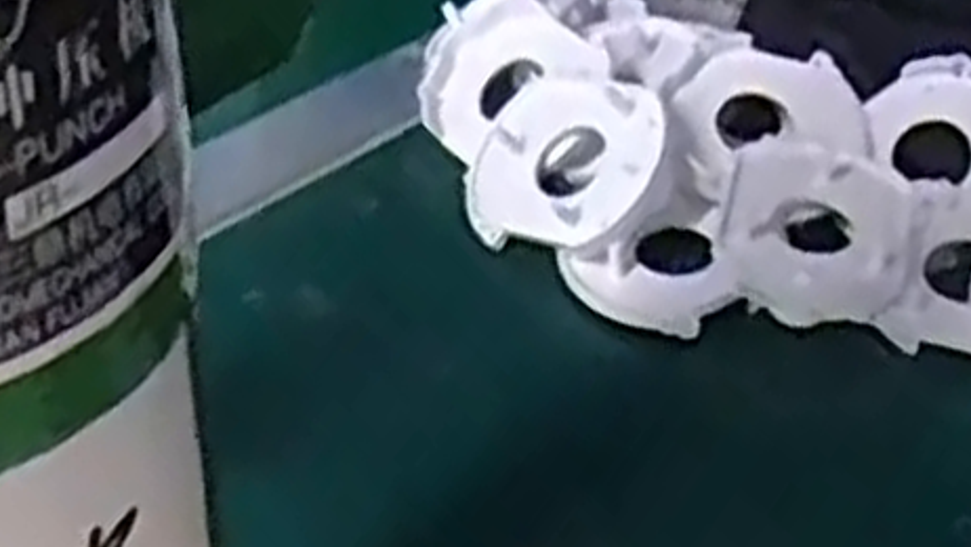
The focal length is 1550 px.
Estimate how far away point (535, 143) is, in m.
0.482
